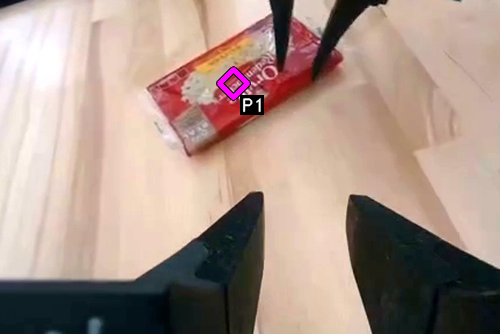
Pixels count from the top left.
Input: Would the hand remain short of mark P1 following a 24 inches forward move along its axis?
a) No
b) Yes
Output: a) No
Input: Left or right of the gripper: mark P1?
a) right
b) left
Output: b) left
